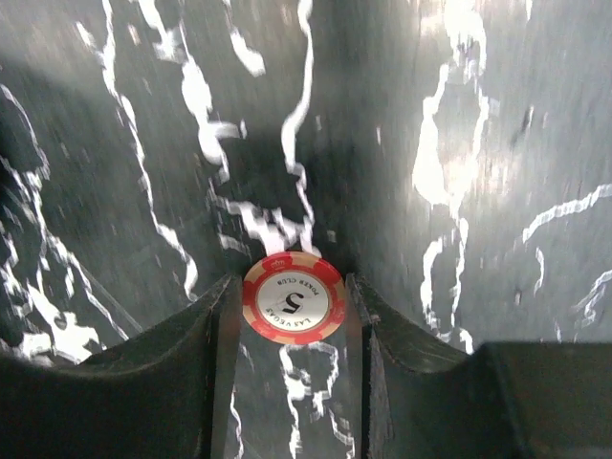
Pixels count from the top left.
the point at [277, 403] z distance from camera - 7 inches
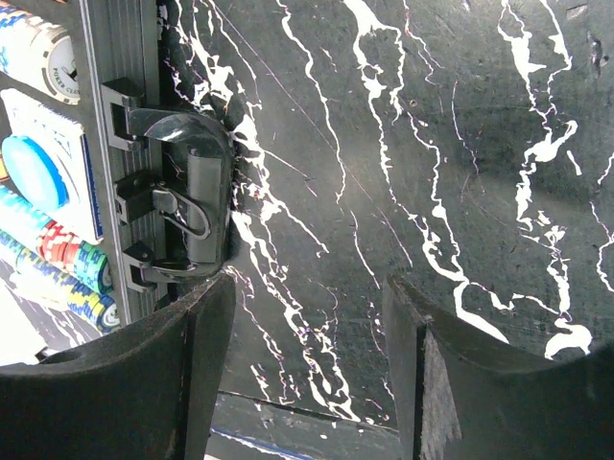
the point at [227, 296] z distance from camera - 6 inches
